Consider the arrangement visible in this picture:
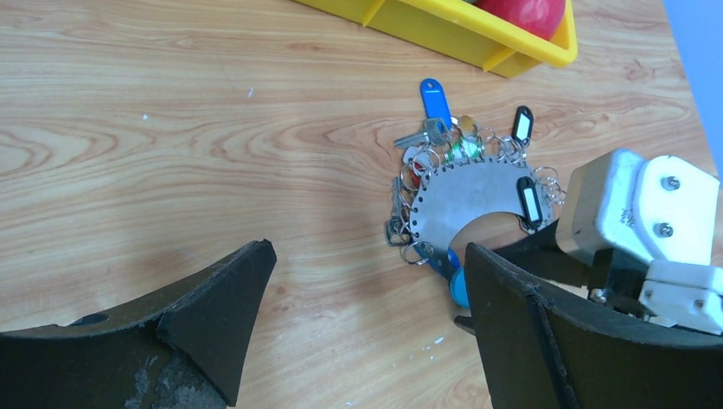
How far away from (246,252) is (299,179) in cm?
12.7

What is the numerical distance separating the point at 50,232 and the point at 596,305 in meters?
0.232

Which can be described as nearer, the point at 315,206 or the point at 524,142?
the point at 315,206

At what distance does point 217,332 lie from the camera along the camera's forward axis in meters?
0.102

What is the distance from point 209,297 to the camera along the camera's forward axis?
0.096 meters

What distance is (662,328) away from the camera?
0.071m

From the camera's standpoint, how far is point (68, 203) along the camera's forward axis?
7.51 inches

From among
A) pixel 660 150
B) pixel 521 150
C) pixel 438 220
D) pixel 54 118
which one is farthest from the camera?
pixel 660 150

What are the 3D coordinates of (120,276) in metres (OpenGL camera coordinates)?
(-0.125, -0.037, -0.195)

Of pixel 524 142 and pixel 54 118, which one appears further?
pixel 524 142

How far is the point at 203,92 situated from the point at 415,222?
16.6 cm

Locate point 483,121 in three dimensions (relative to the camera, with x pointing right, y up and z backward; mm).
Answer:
(112, 76, -341)

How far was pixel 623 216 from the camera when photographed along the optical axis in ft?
0.449

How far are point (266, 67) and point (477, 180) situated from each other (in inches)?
7.42

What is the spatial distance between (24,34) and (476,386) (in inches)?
14.12

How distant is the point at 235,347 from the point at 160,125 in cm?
15.6

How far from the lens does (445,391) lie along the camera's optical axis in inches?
10.59

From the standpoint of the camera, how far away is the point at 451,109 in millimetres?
326

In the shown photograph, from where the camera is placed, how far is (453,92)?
0.332 metres

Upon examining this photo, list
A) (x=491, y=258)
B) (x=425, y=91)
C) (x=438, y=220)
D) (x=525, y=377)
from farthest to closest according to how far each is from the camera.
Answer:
(x=425, y=91) → (x=438, y=220) → (x=491, y=258) → (x=525, y=377)

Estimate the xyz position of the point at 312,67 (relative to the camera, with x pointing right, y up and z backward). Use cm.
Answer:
(-3.5, 9.9, -27.1)

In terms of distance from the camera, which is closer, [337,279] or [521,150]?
[337,279]

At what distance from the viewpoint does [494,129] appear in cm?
34.6
